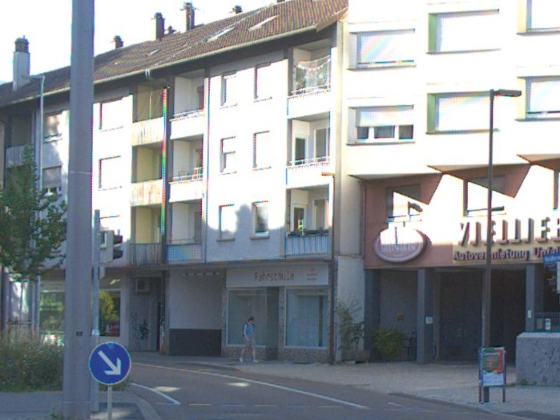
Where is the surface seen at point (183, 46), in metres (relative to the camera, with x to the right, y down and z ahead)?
(-5.03, -8.21, 70.61)

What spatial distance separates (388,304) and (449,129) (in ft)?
29.9

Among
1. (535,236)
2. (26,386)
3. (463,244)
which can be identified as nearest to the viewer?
(26,386)

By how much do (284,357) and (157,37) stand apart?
83.1ft

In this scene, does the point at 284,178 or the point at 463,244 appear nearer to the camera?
the point at 463,244

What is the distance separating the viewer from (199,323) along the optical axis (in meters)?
61.7

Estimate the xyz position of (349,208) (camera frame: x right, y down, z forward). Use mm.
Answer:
(2773, -42, 51852)

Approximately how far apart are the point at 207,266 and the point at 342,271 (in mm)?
9350

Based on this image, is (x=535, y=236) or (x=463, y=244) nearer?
(x=535, y=236)

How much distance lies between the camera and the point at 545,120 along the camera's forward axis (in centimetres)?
4260

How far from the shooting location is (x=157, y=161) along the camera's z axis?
64.8 meters

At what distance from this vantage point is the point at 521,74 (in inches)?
1692

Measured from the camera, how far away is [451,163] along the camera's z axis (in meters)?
46.0

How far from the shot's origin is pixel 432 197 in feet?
160

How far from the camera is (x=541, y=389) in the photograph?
34.6 meters

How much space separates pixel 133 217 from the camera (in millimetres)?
63948

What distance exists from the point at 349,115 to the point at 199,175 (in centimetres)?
1368

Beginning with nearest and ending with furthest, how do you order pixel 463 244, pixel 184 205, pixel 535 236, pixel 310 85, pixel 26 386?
pixel 26 386 → pixel 535 236 → pixel 463 244 → pixel 310 85 → pixel 184 205

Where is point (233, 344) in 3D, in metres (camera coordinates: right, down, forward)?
(-2.04, 5.60, 57.06)

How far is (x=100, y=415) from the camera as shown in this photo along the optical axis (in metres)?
25.4

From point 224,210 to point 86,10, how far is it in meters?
34.5

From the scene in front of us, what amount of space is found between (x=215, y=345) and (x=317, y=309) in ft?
33.7

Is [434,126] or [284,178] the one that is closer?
[434,126]
